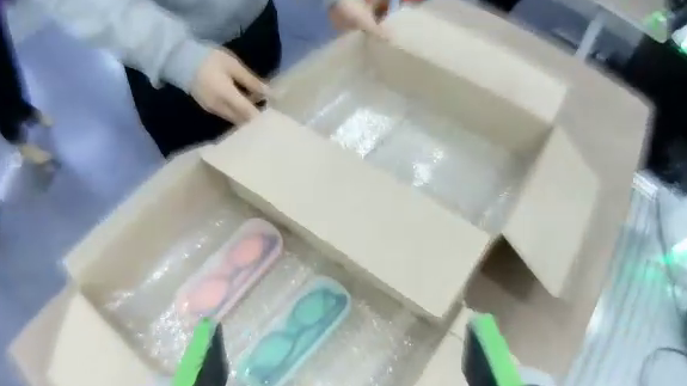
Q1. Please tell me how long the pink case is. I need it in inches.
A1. 7

